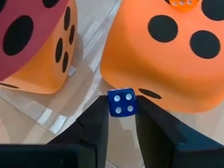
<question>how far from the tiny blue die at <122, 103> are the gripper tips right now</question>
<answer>0.8 cm</answer>
